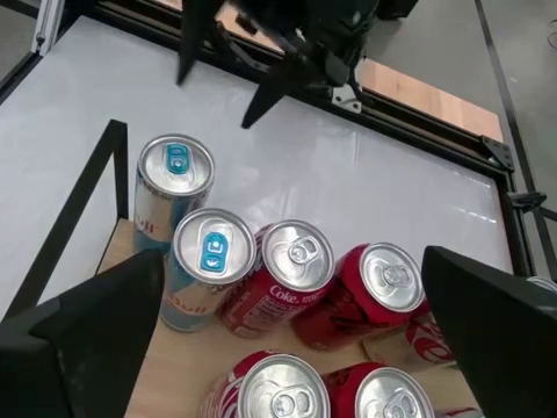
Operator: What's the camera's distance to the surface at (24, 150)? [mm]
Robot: About 404 mm.
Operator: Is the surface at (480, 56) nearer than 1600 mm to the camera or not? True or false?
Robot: false
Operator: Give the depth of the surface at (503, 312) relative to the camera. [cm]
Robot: About 7.8 cm from the camera.
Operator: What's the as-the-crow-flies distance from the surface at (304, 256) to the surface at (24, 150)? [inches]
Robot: Around 13.7 in, point to point.
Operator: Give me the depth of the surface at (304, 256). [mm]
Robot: Around 261 mm.
